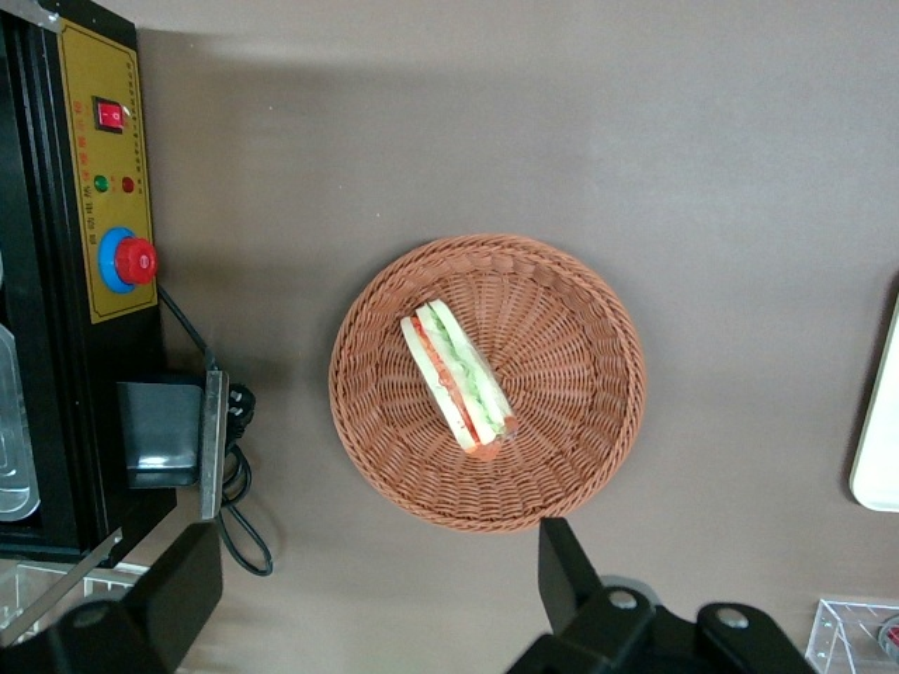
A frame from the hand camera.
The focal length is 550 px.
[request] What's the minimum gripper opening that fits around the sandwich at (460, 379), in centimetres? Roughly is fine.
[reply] 5
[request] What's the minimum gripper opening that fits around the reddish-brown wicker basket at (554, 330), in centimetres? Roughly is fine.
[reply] 29
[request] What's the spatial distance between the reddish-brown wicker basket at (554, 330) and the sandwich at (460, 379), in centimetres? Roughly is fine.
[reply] 12
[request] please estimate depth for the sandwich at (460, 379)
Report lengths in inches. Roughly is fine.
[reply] 18
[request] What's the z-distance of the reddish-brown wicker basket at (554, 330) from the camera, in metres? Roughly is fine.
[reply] 0.53
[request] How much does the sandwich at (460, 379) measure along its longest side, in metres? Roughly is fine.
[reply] 0.15
